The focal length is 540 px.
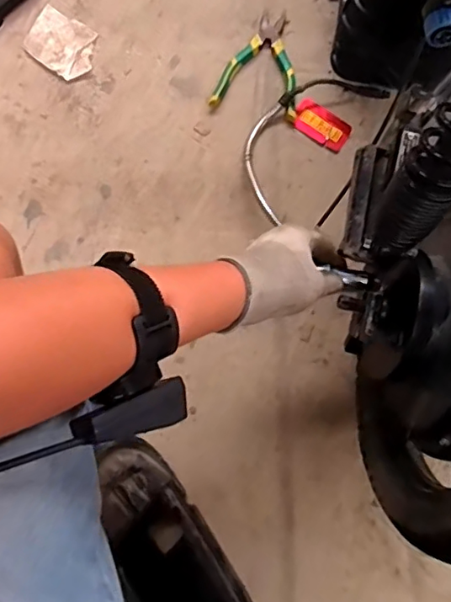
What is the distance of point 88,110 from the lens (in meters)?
0.824

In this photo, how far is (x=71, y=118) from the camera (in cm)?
82.3

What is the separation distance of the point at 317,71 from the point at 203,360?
48.3cm

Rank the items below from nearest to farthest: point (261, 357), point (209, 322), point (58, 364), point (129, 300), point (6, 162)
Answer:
point (58, 364) → point (129, 300) → point (209, 322) → point (261, 357) → point (6, 162)

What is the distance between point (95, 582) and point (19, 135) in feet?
2.140

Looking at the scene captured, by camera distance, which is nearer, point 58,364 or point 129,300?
point 58,364

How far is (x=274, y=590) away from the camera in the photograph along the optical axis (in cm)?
69.0

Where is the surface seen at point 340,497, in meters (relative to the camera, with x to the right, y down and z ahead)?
(0.143, 0.241, 0.703)

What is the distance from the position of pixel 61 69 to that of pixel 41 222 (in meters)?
0.256

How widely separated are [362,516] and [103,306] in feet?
1.727

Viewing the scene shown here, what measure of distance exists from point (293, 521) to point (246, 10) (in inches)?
30.20

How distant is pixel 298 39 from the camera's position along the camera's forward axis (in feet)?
2.736

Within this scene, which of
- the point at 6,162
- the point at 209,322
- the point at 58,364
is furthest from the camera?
the point at 6,162

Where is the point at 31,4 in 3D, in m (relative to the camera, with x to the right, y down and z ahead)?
(-0.321, -0.489, 0.855)

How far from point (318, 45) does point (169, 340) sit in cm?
68.0

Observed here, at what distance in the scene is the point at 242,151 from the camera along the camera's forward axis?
31.13 inches

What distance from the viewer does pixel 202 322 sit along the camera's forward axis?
37.3cm

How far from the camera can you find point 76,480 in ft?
1.294

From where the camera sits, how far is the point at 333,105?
801 millimetres

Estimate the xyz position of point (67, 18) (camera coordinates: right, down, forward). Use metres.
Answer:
(-0.259, -0.462, 0.850)

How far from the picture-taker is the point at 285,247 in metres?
0.440

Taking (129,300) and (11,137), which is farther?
(11,137)

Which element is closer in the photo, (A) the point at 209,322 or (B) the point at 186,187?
(A) the point at 209,322
